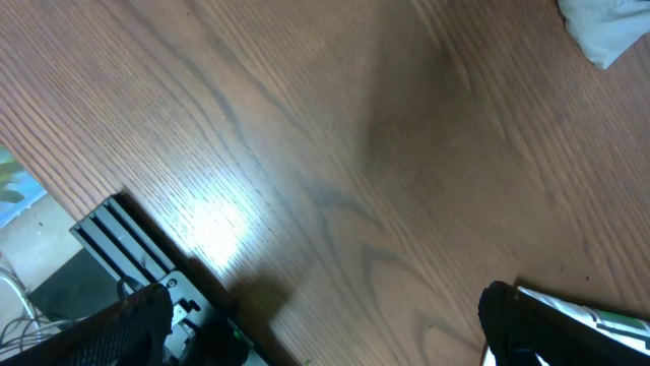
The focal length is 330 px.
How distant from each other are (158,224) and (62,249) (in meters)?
1.164

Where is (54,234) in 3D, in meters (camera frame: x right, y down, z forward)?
(-1.006, 0.187, 1.201)

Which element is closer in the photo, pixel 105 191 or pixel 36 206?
pixel 105 191

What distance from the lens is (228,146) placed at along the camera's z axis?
1.225ft

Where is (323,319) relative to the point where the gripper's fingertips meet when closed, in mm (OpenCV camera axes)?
(-4, 133, 309)

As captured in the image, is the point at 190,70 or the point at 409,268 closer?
the point at 190,70

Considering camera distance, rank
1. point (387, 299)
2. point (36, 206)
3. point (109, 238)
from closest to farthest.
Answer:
point (109, 238) → point (387, 299) → point (36, 206)

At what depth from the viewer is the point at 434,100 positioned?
0.387 metres

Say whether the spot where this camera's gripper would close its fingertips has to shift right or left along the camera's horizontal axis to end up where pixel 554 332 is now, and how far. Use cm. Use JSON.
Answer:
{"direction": "right", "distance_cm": 4.7}

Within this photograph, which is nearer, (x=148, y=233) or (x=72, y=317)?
(x=148, y=233)

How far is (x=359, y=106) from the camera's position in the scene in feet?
1.250

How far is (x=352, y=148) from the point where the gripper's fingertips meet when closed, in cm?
30.1

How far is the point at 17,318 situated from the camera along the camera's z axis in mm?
1223

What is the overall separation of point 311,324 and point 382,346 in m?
0.095

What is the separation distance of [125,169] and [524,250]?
0.490 meters

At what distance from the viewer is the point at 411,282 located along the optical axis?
40.7 cm

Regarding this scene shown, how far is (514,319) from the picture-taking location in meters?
0.080

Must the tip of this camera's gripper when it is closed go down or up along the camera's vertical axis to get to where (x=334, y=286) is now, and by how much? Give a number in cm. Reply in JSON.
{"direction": "down", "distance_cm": 9.1}

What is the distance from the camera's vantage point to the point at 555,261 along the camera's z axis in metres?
0.421

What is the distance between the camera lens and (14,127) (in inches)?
13.98

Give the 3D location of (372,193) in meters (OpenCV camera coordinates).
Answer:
(0.053, 0.012, 0.392)

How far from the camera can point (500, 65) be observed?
0.389 m

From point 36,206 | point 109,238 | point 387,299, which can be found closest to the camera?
point 109,238

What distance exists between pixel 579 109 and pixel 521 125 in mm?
78

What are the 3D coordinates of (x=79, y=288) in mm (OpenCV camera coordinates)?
(-929, 392, 1223)

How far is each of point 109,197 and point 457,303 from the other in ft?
1.405

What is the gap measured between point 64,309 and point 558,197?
158.4 cm
